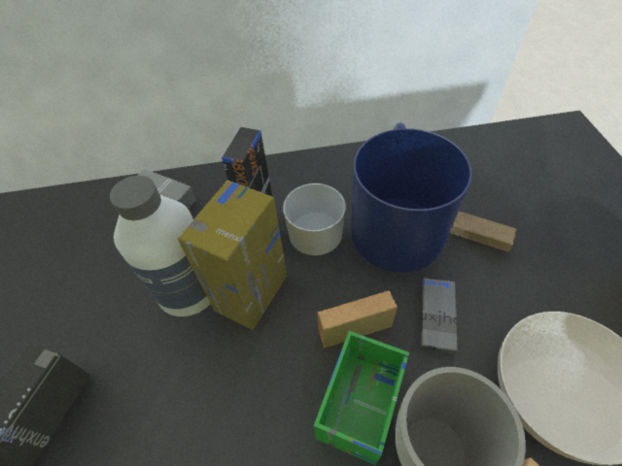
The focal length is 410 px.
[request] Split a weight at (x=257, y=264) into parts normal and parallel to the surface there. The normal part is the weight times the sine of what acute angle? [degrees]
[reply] 0 degrees.
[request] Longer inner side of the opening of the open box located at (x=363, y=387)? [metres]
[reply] 0.065 m.
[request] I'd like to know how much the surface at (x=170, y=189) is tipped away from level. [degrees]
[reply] 0 degrees.
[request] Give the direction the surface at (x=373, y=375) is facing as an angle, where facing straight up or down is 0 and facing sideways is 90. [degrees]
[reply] 0 degrees.
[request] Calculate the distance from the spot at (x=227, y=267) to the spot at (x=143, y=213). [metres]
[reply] 0.068 m.
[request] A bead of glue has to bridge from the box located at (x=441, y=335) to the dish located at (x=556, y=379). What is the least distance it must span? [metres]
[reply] 0.030 m.
